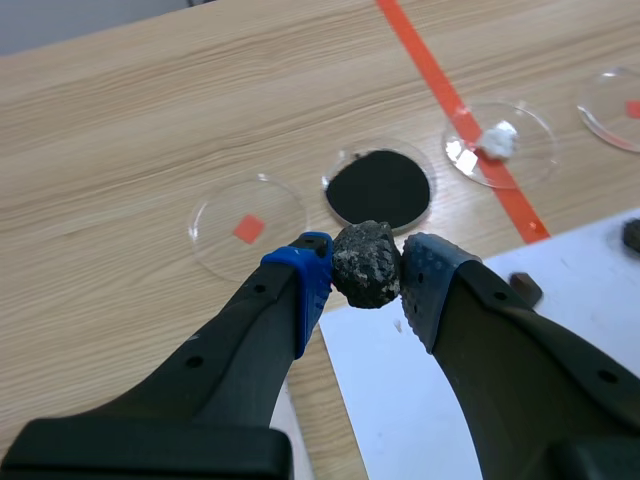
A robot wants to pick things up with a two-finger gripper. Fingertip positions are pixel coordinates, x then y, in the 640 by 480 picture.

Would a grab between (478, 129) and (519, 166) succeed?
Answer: Yes

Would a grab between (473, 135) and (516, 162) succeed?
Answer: Yes

